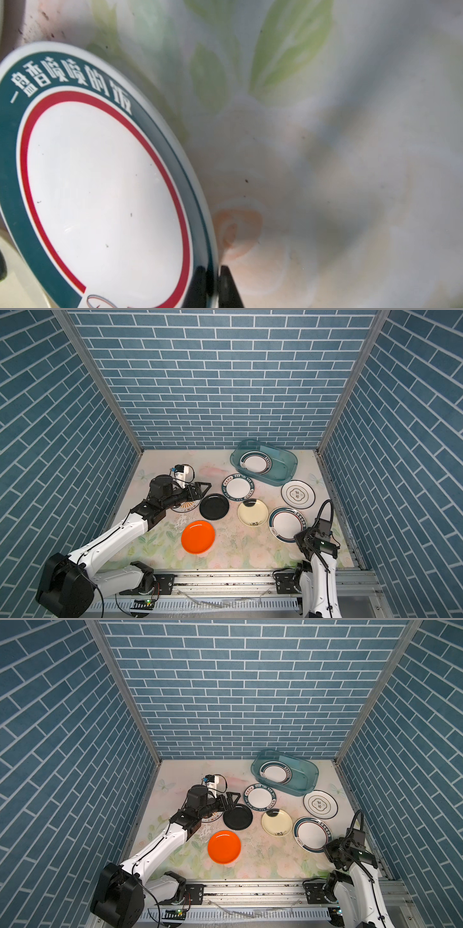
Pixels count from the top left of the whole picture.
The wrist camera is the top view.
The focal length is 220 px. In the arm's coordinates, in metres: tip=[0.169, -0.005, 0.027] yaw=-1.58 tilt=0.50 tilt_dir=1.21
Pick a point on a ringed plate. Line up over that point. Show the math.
Ringed plate: pixel (101, 201)
Where the gripper would land: (222, 247)
Error right in the image ~ -0.083 m
Error up in the image ~ 0.006 m
Image right, in the arm's axes = (cos(yaw), sin(yaw)) = (cos(-1.58), sin(-1.58)) = (-0.009, -1.000)
Image up, in the arm's axes = (-sin(yaw), cos(yaw)) = (1.000, -0.009)
Move = error right * image right + error up * image up = -0.083 * (-0.009, -1.000) + 0.006 * (1.000, -0.009) = (0.007, 0.083) m
New position = tip + move = (0.169, -0.005) + (0.007, 0.083) = (0.176, 0.078) m
Length of the move = sqrt(0.007**2 + 0.083**2) = 0.083 m
Lined up before the move (within 0.02 m)? 0.083 >= 0.02, so no
